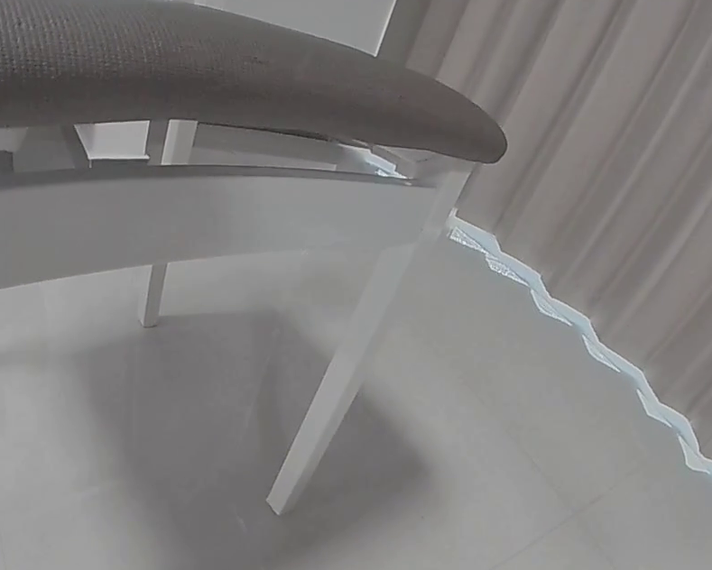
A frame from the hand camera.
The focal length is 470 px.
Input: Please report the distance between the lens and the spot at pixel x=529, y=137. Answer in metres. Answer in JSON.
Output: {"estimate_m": 1.588}
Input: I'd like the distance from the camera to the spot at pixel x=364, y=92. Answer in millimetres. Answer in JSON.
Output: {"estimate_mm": 203}
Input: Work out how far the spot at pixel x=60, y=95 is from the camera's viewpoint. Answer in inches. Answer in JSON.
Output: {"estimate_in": 4.5}
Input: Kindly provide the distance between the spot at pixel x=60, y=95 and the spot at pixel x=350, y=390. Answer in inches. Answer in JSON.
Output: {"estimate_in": 13.2}
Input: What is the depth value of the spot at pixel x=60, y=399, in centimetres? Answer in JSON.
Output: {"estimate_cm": 50.1}
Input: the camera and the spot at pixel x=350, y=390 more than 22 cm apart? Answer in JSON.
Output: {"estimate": true}
